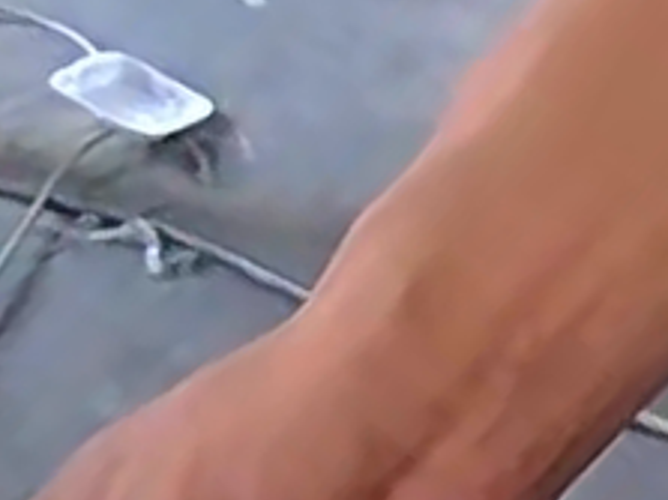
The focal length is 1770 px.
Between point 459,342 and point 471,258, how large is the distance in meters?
0.014

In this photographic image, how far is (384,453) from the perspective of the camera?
0.302m

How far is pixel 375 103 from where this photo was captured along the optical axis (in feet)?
5.505

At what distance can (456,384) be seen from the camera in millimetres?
303

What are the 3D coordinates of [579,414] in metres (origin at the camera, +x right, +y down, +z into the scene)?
(0.043, 0.029, 0.312)

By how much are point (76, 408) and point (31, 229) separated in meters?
0.212

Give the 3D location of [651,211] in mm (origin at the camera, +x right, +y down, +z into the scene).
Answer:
(54, -6, 307)

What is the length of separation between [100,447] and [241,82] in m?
1.303

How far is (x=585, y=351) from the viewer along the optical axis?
309 mm

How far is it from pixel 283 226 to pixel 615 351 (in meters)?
1.211

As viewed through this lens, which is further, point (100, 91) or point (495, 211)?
point (100, 91)

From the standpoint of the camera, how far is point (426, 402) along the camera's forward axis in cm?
30.2

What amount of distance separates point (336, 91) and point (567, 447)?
4.465ft

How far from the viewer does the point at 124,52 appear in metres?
1.630

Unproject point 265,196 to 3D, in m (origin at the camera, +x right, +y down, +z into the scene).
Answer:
(-0.060, -0.047, 1.538)

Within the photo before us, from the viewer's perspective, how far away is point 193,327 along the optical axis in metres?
1.365

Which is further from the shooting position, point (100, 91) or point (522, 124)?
point (100, 91)

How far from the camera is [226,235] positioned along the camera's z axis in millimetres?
1488

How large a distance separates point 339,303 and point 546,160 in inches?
1.69

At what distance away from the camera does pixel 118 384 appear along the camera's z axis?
131.6 cm
